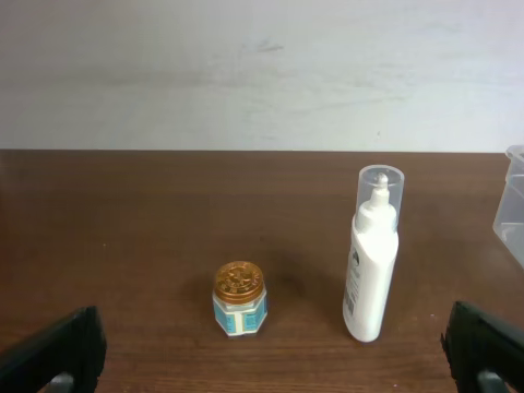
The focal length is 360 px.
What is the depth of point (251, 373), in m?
0.263
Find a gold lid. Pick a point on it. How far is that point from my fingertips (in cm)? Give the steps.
Where the fingertips would meet: at (275, 322), depth ≈ 9.5 cm
Gold lid: at (239, 285), depth ≈ 27.4 cm
Forward = object depth - fingertip depth = 27.4 - 9.5 = 17.9 cm
Right of the fingertips ≈ -2.9 cm
Down from the fingertips ≈ 3.4 cm
Straight-line distance = sqrt(forward^2 + right^2 + down^2) = sqrt(17.9^2 + (-2.9)^2 + 3.4^2) = 18.4 cm
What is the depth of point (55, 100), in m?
0.608
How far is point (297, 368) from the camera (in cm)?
26.7
